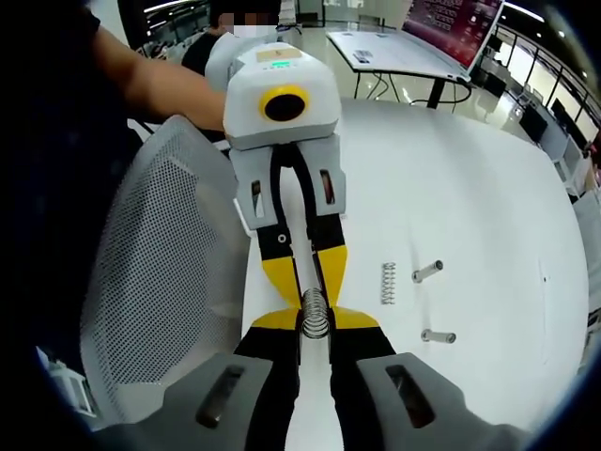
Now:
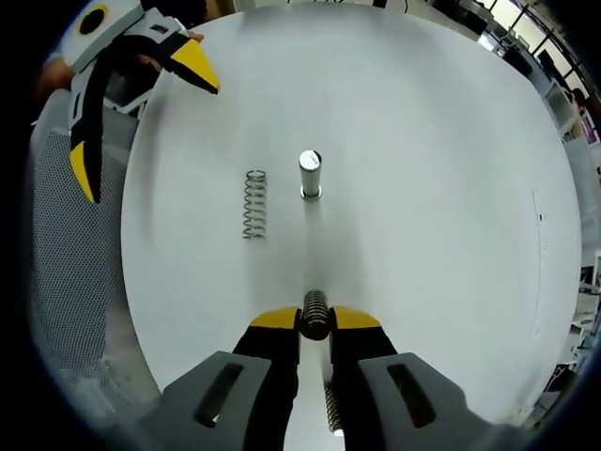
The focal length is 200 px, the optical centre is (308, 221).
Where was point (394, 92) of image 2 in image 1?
[457, 209]
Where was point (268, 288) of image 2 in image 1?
[390, 335]
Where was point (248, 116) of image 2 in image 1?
[376, 222]
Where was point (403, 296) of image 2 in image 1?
[457, 337]
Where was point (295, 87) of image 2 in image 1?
[403, 203]
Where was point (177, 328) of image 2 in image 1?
[308, 368]
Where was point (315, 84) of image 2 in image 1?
[414, 202]
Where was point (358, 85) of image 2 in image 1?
[438, 204]
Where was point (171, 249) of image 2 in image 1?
hidden
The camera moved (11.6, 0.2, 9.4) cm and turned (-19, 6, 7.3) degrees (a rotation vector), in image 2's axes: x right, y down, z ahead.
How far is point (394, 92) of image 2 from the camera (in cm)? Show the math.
Match in image 1: (457, 209)
Lens distortion: too large to triangulate
Depth by eye: about 16.7 cm
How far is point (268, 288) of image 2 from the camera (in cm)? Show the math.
Match in image 1: (390, 335)
Lens distortion: too large to triangulate
Depth by eye: about 13.9 cm
